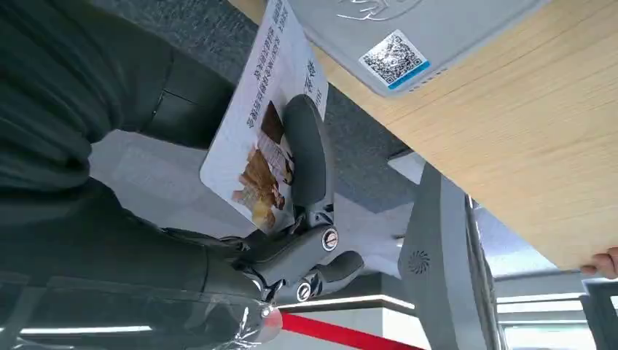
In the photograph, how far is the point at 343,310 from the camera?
285.1 centimetres
